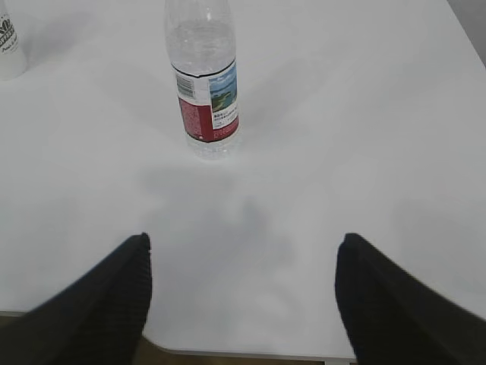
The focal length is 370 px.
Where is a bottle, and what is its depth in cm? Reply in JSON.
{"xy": [200, 32], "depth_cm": 31.1}
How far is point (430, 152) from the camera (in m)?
0.430
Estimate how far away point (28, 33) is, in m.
0.573
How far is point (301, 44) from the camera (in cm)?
55.5
